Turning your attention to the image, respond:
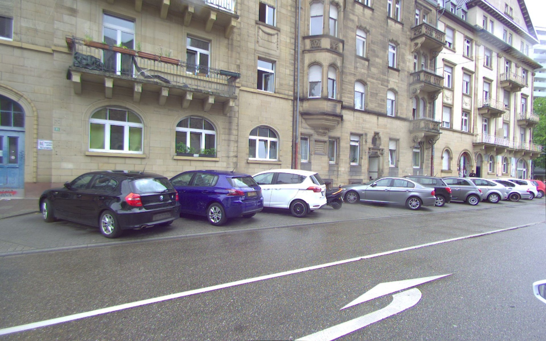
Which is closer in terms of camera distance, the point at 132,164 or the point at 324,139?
the point at 132,164

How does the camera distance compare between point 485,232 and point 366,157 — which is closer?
point 485,232

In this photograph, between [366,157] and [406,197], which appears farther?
[366,157]

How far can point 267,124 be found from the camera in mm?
15873

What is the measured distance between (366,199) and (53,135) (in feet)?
43.8

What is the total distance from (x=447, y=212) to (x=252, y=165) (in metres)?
9.49

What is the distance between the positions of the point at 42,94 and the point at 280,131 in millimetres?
10759

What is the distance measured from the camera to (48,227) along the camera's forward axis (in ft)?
22.1

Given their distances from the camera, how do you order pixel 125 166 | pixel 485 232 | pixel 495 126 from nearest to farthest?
pixel 485 232, pixel 125 166, pixel 495 126

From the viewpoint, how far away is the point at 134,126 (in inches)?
489

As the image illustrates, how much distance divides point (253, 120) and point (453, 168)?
21.7 meters

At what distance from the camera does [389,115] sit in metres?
21.5

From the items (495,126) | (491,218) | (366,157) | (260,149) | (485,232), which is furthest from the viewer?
(495,126)

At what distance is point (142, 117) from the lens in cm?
1203

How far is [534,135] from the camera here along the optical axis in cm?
6793

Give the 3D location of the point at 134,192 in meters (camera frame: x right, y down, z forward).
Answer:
(-3.12, 0.42, 6.23)

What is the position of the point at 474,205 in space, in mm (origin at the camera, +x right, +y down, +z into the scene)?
(10836, 1713, 15193)

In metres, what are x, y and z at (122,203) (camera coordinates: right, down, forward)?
(-3.25, 0.64, 5.95)

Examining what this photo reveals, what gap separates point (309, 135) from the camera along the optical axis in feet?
57.6

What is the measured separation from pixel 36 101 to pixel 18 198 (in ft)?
11.4

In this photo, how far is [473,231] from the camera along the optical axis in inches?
308

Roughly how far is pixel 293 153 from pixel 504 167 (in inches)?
1216

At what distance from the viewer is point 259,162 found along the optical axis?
51.1ft
